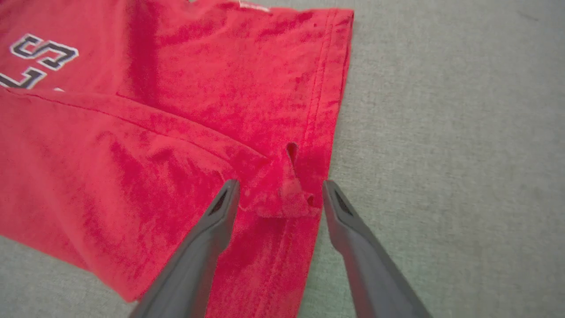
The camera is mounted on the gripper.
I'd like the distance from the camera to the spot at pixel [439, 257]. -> 12 cm
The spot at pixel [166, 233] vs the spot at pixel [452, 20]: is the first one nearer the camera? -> Yes
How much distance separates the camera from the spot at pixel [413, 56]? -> 16 cm
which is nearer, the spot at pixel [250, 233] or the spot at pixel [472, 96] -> The spot at pixel [250, 233]
